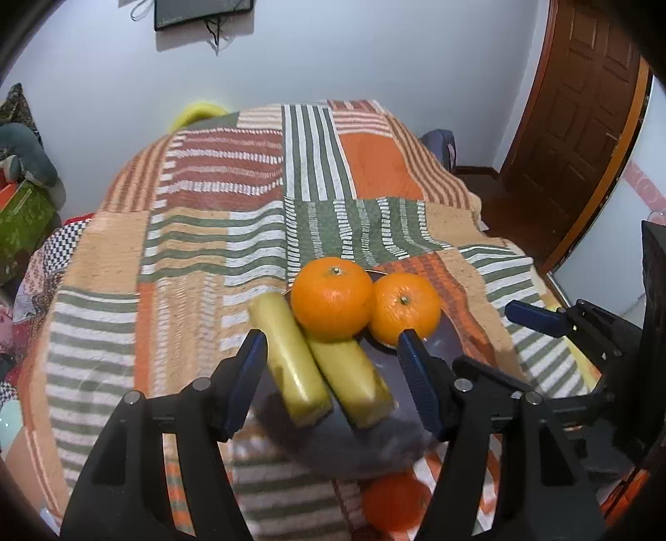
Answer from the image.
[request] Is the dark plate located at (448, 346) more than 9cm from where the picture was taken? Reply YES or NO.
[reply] YES.
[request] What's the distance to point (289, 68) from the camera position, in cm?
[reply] 86.3cm.
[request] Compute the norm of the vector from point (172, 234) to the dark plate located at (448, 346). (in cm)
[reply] 32.6cm.
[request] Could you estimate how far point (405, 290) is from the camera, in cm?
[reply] 20.2cm.
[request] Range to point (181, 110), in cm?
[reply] 82.1cm.
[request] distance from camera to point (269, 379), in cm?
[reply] 19.7cm.
